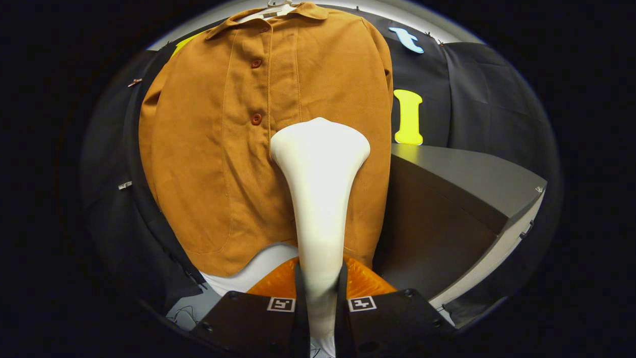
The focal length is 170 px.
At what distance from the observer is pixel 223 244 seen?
20.5 centimetres

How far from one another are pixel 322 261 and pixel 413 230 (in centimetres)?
11.0

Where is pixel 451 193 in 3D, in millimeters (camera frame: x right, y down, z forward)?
(102, 12, 97)

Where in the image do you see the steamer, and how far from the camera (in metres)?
[319, 199], 0.117 metres

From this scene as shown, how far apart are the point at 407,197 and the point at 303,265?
0.443 ft

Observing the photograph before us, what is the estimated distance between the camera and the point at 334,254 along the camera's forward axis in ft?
0.352

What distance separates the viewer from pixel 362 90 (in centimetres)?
17.8

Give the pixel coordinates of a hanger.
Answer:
(278,5)

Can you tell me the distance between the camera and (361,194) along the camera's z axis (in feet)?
0.663

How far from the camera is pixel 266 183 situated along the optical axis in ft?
0.631

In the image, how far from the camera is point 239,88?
16.5 cm

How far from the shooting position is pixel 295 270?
0.105m

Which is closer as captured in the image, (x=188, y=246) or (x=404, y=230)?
(x=404, y=230)

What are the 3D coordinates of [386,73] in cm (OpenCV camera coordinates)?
(9.6, -17.6, 17.7)

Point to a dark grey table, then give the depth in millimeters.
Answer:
(450, 199), 98 millimeters

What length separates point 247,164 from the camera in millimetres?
188

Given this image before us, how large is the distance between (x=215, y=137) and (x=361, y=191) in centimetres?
20.3

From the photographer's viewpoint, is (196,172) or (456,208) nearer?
(456,208)

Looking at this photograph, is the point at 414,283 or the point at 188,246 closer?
the point at 414,283

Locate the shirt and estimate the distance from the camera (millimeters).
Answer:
[223, 148], 182 millimeters

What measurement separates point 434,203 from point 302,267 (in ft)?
0.415
